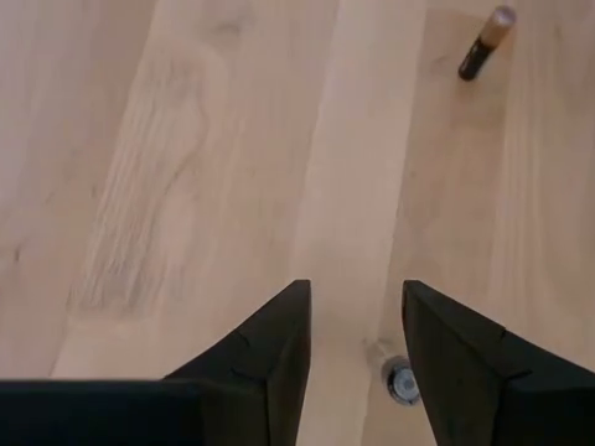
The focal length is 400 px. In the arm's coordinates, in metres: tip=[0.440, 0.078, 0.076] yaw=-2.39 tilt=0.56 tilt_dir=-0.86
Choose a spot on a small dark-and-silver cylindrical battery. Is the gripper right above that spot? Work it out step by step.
Small dark-and-silver cylindrical battery: at (501, 22)
Spot straight below the gripper: (347, 303)
Offset right in the picture ≈ 0.061 m
Offset up in the picture ≈ 0.112 m
Picture right, in the arm's axes = (cos(yaw), sin(yaw)) = (cos(-2.39), sin(-2.39)) = (-0.731, -0.683)
Picture up, in the arm's axes = (-sin(yaw), cos(yaw)) = (0.683, -0.731)
Move = offset right × picture right + offset up × picture up = 0.061 × (-0.731, -0.683) + 0.112 × (0.683, -0.731) = (0.032, -0.124) m
Target = tip + move = (0.440, 0.078) + (0.032, -0.124) = (0.472, -0.046) m
Length of the move = √(0.032² + (-0.124)²) = 0.128 m
Lined up (within 0.02 m)? 0.128 ≥ 0.02, so no
